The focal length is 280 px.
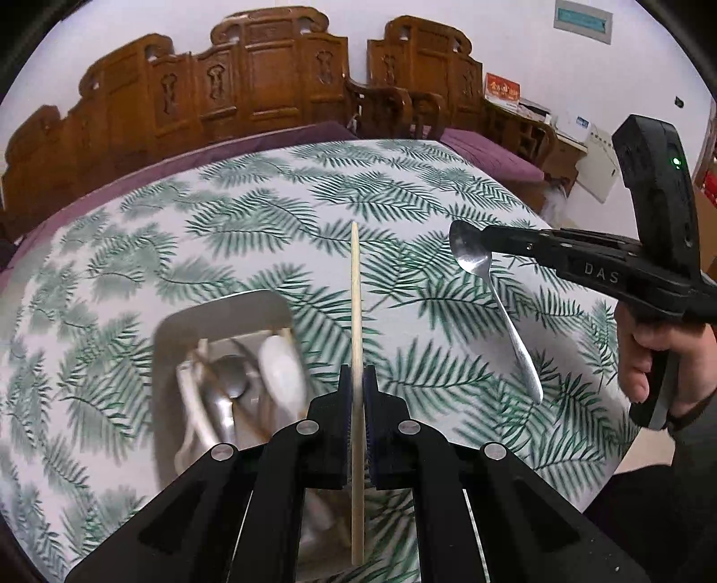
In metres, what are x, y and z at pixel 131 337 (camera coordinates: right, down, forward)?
(-0.253, 0.036, 0.230)

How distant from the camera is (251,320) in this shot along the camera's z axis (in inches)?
9.15

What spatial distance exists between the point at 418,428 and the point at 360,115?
1.156m

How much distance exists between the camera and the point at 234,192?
41.8 cm

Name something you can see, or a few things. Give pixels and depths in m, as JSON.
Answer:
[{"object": "grey container", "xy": [215, 310], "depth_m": 0.210}, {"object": "long wooden chopstick", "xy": [355, 287], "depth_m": 0.157}, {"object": "white spoon", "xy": [280, 363], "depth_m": 0.212}, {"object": "metal spoon", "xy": [231, 386], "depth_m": 0.207}]

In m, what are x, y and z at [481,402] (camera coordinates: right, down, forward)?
(0.110, 0.087, 0.218)

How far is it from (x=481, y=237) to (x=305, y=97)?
1203 millimetres

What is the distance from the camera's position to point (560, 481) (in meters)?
0.163

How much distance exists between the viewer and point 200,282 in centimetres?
28.6

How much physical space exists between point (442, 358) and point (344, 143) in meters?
0.569

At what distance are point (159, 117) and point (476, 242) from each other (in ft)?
4.403

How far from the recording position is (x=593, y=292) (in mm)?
325

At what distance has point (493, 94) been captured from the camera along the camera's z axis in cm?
113.3

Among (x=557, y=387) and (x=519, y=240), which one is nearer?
(x=519, y=240)

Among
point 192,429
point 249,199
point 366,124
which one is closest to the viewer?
point 192,429

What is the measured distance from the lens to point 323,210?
1.263 feet

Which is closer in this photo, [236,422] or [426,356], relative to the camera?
[236,422]

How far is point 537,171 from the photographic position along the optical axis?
36.12 inches
